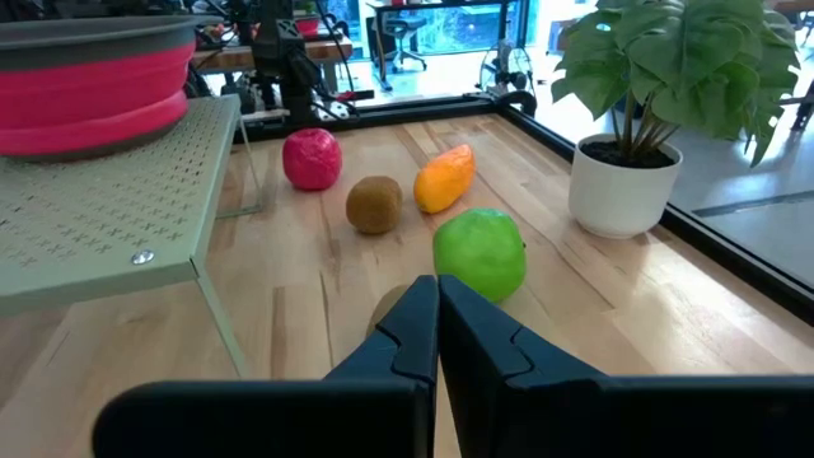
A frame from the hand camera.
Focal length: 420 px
Prompt: How far is the small orange fruit beyond where the jaws currently end, along the gripper axis? Tell me briefly.
Response: About 14.2 inches.

Prompt: Current distance from fingertips to the green ball? Tell me briefly.
Response: Something like 8.1 inches.

Prompt: Verify: TCP axis passes within 1 inch of the small orange fruit. Answer yes or no.
Response: No.

